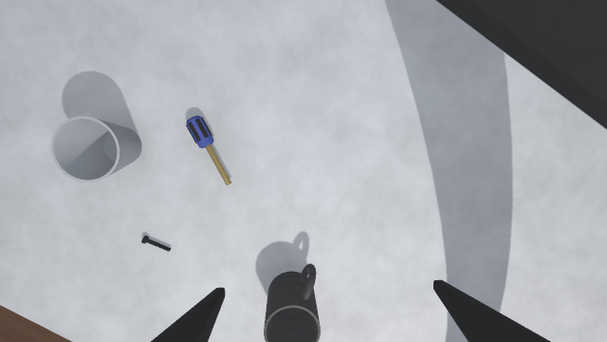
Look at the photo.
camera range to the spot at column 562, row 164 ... 49 cm
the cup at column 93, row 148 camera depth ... 42 cm
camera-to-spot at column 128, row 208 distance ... 46 cm
